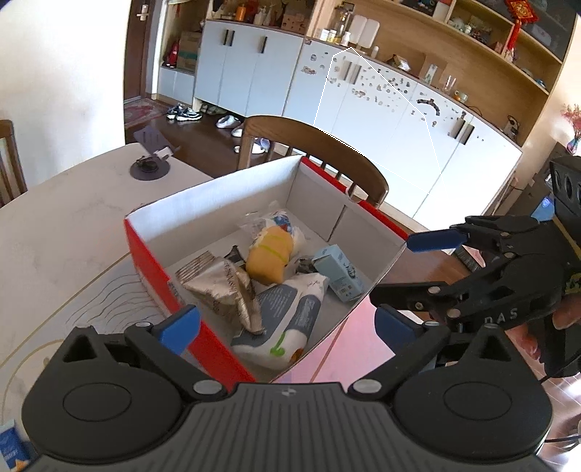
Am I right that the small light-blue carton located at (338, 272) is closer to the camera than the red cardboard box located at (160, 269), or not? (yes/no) No
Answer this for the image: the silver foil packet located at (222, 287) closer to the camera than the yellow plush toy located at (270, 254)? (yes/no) Yes
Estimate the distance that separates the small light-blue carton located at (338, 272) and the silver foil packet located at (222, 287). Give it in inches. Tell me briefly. ~6 inches
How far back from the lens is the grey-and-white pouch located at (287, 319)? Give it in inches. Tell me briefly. Depth: 10 inches.
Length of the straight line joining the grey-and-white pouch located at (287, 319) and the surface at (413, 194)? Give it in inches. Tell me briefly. It's about 70 inches.
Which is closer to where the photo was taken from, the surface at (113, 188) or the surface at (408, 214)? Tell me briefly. It looks like the surface at (113, 188) is nearer.
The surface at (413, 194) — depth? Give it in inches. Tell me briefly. The camera is 68 inches from the surface at (413, 194).
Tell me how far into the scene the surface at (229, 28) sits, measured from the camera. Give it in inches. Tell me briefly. 64 inches from the camera.
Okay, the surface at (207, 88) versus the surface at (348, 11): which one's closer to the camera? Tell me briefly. Going with the surface at (348, 11).
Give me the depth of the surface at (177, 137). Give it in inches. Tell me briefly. Around 76 inches.
